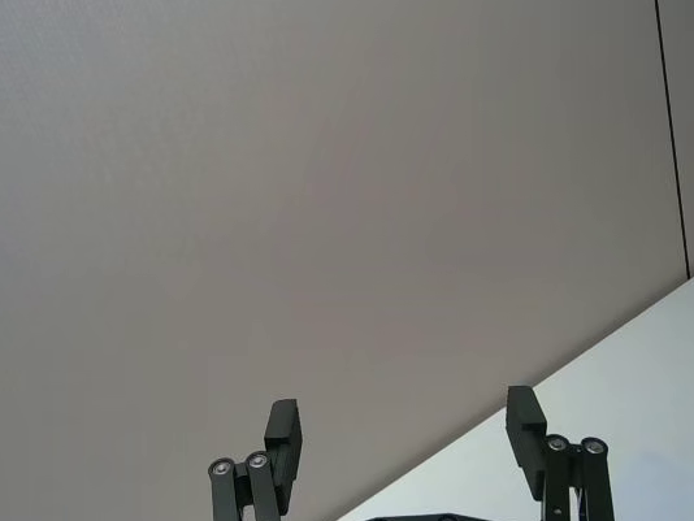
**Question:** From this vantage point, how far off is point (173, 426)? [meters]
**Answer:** It's about 0.314 meters away.

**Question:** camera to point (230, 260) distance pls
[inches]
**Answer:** I'd say 12.2 inches.

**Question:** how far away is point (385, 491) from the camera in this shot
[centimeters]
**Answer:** Roughly 33.4 centimeters.

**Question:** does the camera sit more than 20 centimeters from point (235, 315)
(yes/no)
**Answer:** yes

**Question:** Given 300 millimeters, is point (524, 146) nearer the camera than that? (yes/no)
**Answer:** no

